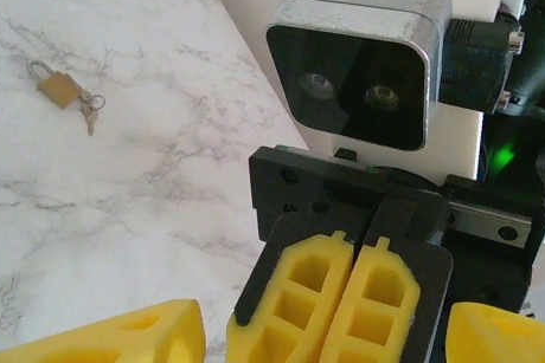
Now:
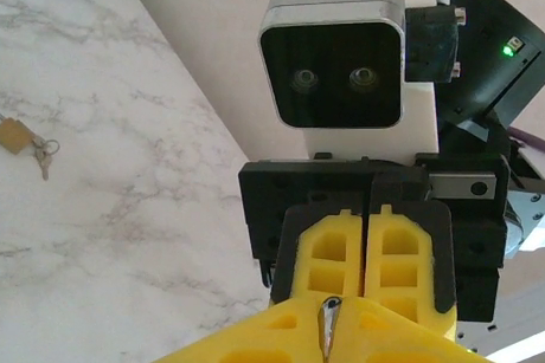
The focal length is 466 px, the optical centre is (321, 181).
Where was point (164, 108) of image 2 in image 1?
[209, 63]
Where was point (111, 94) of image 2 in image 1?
[158, 47]
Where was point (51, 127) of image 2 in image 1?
[98, 81]
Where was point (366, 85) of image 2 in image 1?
moved
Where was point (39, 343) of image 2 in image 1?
[81, 297]
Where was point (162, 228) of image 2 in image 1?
[202, 188]
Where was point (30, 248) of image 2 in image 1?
[74, 204]
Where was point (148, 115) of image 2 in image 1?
[193, 70]
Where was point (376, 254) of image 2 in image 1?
moved
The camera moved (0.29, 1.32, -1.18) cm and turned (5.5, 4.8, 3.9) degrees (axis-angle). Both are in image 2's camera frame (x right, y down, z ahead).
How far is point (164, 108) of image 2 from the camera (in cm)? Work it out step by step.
Same point in image 1: (209, 63)
Lens distortion: small
With the camera's turn undone = (209, 63) rotated by (-5.5, -4.8, -3.9) degrees = (163, 117)
Parallax in y = 117 - 108 = 9 px, too small to triangulate
Depth ≈ 62.7 cm
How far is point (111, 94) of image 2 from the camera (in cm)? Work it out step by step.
Same point in image 1: (158, 47)
Lens distortion: small
With the camera's turn undone = (158, 47) rotated by (-5.5, -4.8, -3.9) degrees = (109, 103)
Parallax in y = 103 - 94 = 9 px, too small to triangulate
Depth ≈ 54.3 cm
